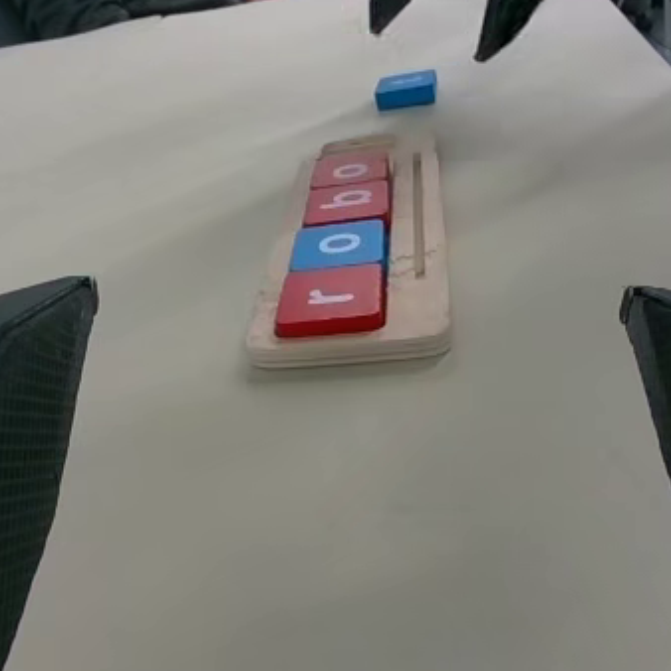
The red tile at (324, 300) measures 3.1 centimetres across.
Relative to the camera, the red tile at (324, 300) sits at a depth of 22.5 centimetres.
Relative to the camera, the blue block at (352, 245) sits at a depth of 25.1 centimetres.
